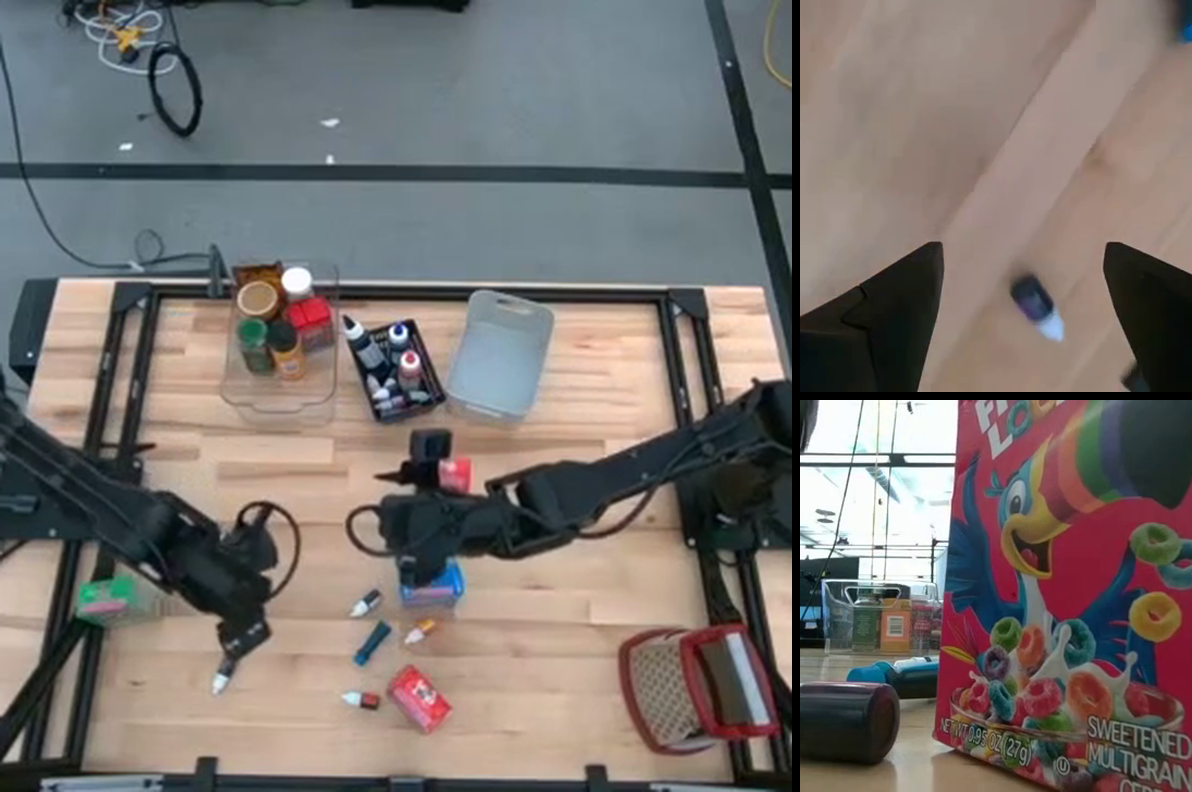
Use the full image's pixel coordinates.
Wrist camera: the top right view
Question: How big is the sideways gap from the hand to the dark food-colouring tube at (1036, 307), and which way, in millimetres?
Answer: right by 15 millimetres

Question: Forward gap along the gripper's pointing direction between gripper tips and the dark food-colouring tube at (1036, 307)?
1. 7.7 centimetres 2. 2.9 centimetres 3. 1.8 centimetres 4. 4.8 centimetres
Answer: 1.

